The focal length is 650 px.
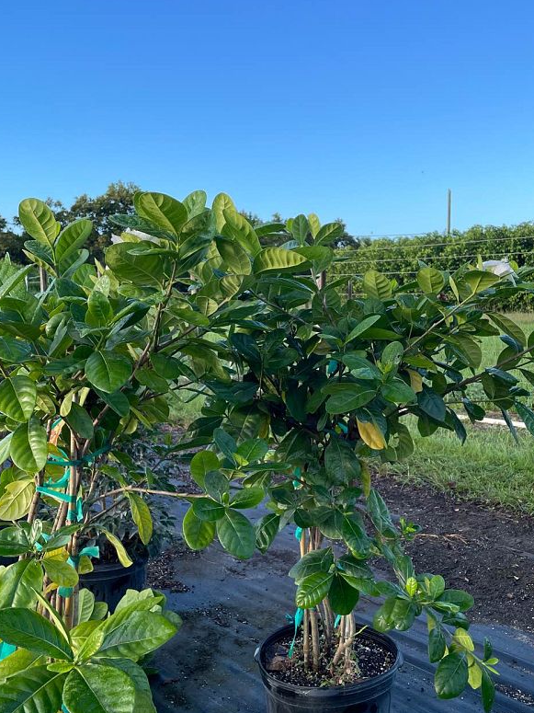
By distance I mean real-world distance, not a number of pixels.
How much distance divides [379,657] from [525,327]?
8.35 m

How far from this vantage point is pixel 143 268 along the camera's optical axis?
34.0 inches

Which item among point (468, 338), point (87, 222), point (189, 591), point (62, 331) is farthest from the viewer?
point (189, 591)

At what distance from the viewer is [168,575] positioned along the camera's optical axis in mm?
3025

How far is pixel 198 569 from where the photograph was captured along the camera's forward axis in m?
3.09

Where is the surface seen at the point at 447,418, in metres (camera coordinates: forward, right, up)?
(1.30, 0.36, -0.12)

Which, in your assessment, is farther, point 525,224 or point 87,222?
point 525,224

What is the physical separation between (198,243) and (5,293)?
29 centimetres

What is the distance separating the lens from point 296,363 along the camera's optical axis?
53.1 inches

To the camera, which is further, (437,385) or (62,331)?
(437,385)

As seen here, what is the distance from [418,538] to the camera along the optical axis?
3.26 m

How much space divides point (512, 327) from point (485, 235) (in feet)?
46.5

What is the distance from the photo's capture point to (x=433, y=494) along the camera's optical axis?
3957 mm

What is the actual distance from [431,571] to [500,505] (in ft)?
3.05

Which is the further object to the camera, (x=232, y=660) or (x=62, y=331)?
(x=232, y=660)

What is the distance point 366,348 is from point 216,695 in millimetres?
1434

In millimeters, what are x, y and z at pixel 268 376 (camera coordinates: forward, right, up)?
(1307, 4, -41)

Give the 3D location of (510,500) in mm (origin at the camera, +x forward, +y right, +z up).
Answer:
(3635, 1383, -813)

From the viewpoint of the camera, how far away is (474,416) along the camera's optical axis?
4.34 feet

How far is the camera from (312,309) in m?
1.26

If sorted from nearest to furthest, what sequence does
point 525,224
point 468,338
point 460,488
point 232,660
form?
1. point 468,338
2. point 232,660
3. point 460,488
4. point 525,224

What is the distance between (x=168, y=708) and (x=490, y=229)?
46.5 ft

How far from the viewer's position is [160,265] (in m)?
0.87
